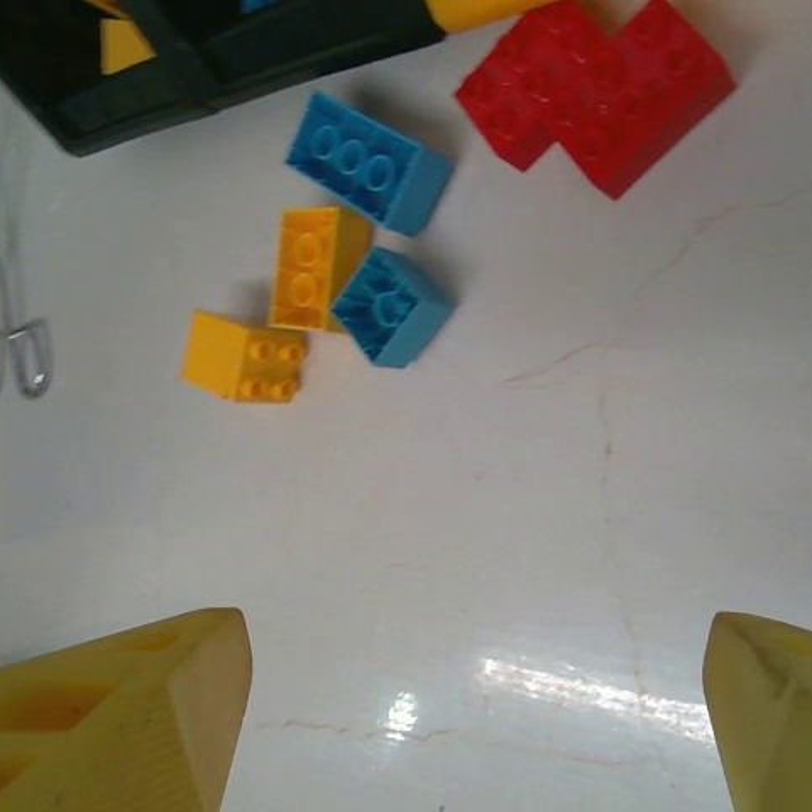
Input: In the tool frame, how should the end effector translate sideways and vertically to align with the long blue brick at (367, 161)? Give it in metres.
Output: Left 0.041 metres; up 0.043 metres.
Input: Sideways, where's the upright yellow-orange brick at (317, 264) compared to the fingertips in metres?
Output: Left 0.063 metres.
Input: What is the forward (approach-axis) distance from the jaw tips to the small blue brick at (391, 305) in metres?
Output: 0.176 metres.
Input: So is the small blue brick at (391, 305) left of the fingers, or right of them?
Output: Left.
